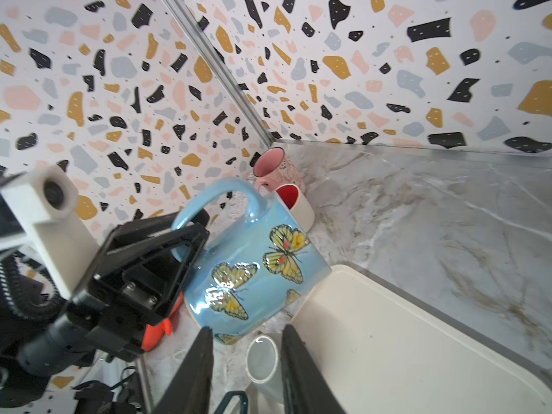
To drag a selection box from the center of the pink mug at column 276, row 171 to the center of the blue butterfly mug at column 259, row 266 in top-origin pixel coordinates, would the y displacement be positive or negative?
Positive
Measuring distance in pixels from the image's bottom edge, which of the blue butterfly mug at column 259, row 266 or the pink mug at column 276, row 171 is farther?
The pink mug
